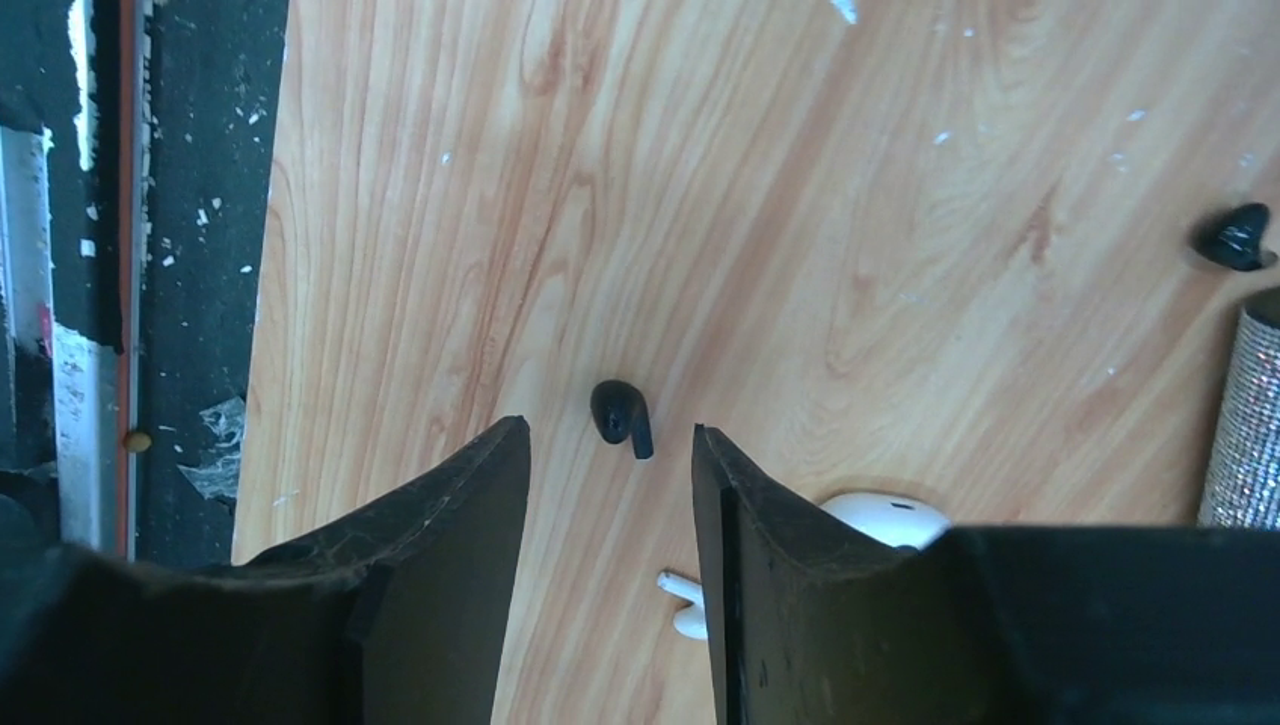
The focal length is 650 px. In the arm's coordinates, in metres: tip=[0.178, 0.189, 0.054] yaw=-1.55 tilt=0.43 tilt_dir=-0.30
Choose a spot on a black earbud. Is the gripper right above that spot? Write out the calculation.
Black earbud: at (619, 411)
Spot straight below the gripper: (592, 351)
Error right in the picture: about 0.007 m
Error up in the picture: about -0.016 m
Picture right, in the arm's axes = (cos(yaw), sin(yaw)) = (cos(-1.55), sin(-1.55)) = (0.021, -1.000)
Picture up, in the arm's axes = (-sin(yaw), cos(yaw)) = (1.000, 0.021)
Move = error right * picture right + error up * picture up = 0.007 * (0.021, -1.000) + (-0.016) * (1.000, 0.021) = (-0.016, -0.007) m
Goal = tip + move = (0.178, 0.189) + (-0.016, -0.007) = (0.162, 0.182) m
Length of the move = sqrt((-0.016)^2 + (-0.007)^2) = 0.017 m
Lined up (within 0.02 m)? 0.017 < 0.02, so yes
